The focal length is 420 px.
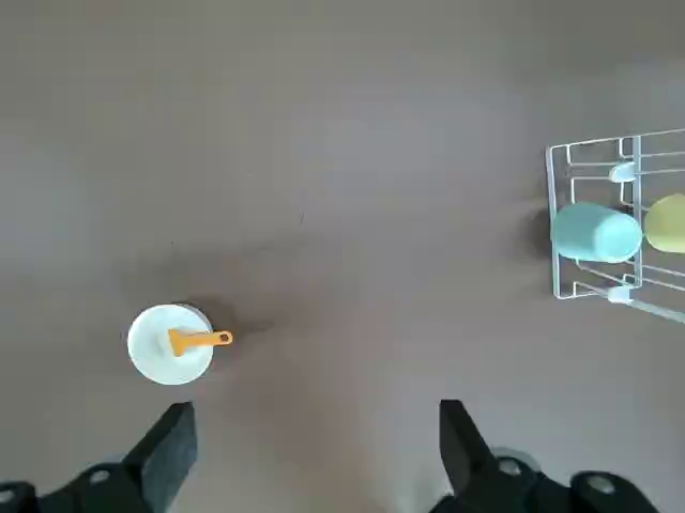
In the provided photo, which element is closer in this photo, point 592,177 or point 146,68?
point 146,68

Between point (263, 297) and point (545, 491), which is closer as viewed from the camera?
point (545, 491)

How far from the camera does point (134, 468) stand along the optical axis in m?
0.106

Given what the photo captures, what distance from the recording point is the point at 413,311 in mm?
636

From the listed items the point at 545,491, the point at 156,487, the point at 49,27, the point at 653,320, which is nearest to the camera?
the point at 545,491

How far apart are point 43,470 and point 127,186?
0.477 m

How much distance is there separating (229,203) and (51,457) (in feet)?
1.636

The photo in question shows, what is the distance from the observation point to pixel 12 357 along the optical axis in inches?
24.58

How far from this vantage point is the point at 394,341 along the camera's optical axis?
643mm

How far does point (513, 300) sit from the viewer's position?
639 mm

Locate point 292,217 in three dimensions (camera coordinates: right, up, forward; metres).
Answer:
(-0.075, 0.060, 0.606)

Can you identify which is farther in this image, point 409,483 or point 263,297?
point 409,483

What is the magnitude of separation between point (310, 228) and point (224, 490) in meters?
0.454

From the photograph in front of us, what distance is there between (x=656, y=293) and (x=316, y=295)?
53.1cm

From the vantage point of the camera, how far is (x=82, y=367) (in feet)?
2.071

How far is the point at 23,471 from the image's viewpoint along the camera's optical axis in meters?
0.654

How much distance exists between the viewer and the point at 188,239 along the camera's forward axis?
606mm

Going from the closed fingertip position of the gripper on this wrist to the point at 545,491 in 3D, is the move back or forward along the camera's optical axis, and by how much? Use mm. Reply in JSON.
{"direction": "back", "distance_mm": 63}

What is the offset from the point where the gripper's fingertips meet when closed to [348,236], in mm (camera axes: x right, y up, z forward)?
(15, 87, 458)

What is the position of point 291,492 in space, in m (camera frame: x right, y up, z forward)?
(-0.086, -0.386, 0.679)

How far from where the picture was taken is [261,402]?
65.2 centimetres

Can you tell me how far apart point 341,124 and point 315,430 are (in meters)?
0.474

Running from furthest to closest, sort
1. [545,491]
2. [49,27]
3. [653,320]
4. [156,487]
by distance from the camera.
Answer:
[653,320]
[49,27]
[156,487]
[545,491]

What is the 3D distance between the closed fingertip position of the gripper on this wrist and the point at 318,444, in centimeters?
56.8

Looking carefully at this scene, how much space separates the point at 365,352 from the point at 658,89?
22.66 inches

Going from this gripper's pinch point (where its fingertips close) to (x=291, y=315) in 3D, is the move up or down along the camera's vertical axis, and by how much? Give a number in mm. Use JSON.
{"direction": "down", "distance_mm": 33}

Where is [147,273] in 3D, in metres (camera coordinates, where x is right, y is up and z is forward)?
(-0.292, -0.022, 0.612)
